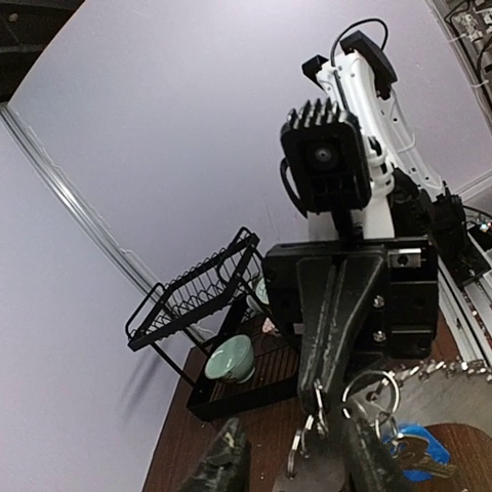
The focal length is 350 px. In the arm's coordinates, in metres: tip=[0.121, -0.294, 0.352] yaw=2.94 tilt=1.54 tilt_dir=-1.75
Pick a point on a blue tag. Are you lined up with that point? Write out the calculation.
Blue tag: at (438, 451)
Where the gripper would land if lowered straight down: below the image
Error right in the image ≈ 0.026 m
Error up in the image ≈ 0.013 m
Image right, in the arm's axes = (cos(yaw), sin(yaw)) = (cos(2.94), sin(2.94)) = (-0.980, 0.200)
Image up, in the arm's axes = (-sin(yaw), cos(yaw)) = (-0.200, -0.980)
Move = error right × image right + error up × image up = 0.026 × (-0.980, 0.200) + 0.013 × (-0.200, -0.980) = (-0.028, -0.008) m
New position = tip + move = (0.121, -0.294) + (-0.028, -0.008) = (0.093, -0.302) m
Distance to move = √((-0.028)² + (-0.008)²) = 0.029 m
Lined up (within 0.02 m)? 0.029 ≥ 0.02, so no
